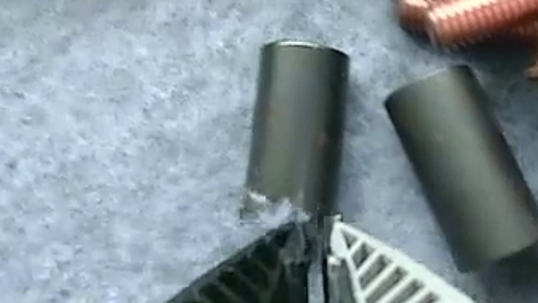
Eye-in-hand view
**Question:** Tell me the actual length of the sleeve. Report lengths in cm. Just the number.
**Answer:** 2.9

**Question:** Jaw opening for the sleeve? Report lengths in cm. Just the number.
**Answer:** 1.7

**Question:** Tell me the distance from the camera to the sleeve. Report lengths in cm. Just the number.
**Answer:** 13.2

